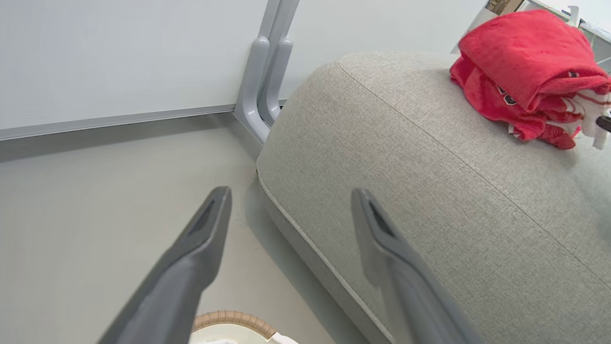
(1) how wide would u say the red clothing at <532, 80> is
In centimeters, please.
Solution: 14
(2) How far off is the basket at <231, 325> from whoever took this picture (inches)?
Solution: 11
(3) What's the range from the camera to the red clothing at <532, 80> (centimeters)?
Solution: 28
